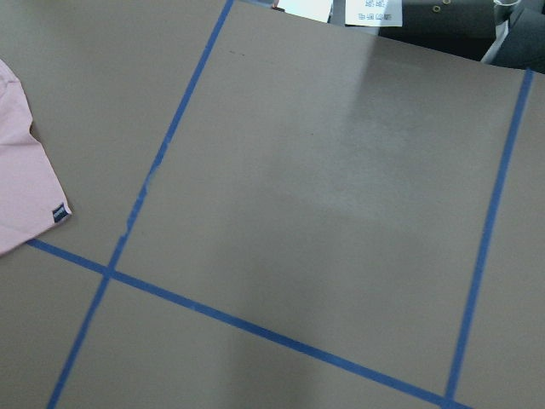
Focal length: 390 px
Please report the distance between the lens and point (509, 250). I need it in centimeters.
Approx. 44.0 centimeters

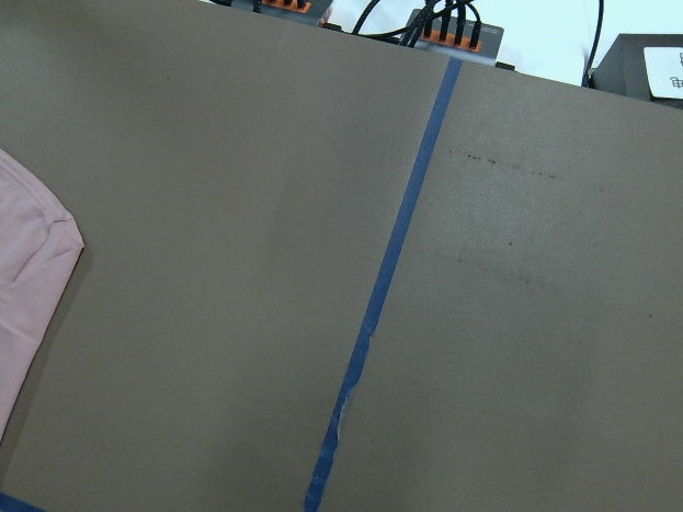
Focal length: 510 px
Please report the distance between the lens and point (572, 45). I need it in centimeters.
Approx. 50.1 centimeters

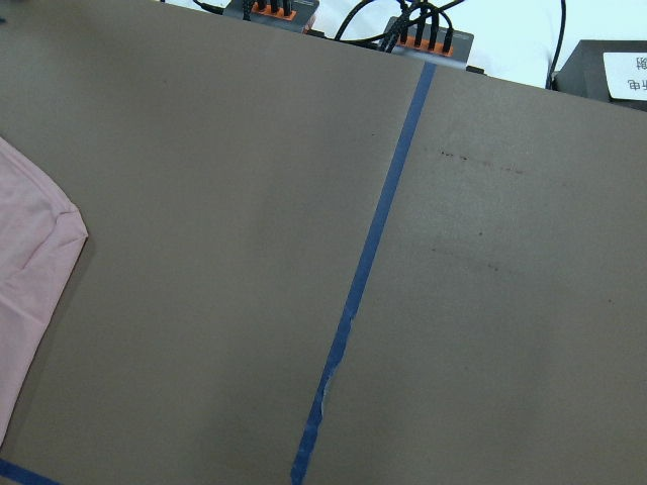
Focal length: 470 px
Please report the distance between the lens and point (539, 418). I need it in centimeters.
Approx. 31.6 centimeters

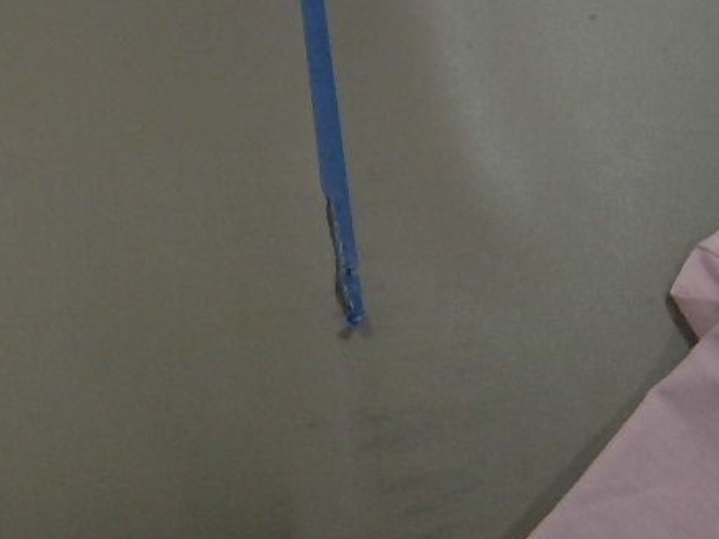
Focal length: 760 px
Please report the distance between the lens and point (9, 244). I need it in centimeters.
Approx. 26.1 centimeters

